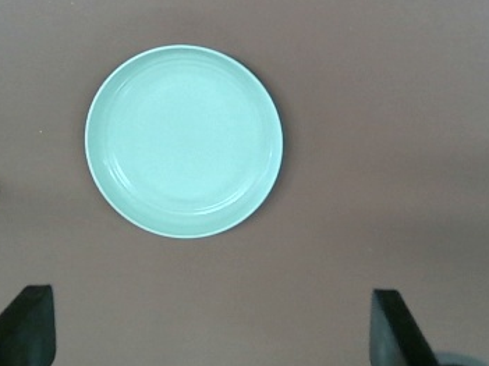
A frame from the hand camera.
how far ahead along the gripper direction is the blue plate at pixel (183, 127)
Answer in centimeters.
39.4 cm.

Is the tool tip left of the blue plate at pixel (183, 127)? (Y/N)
N.

